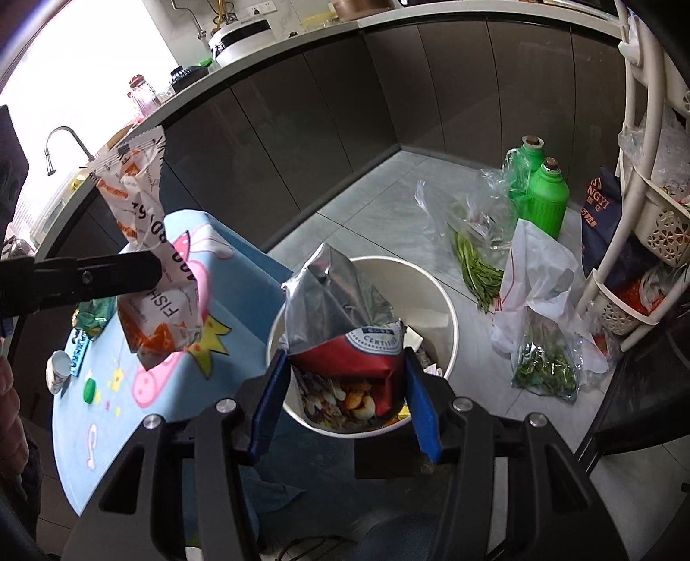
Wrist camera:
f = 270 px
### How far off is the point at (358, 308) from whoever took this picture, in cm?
10.8

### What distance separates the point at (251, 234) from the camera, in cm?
108.3

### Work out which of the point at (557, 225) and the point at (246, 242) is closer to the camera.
point at (246, 242)

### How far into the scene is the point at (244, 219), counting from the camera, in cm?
102.6

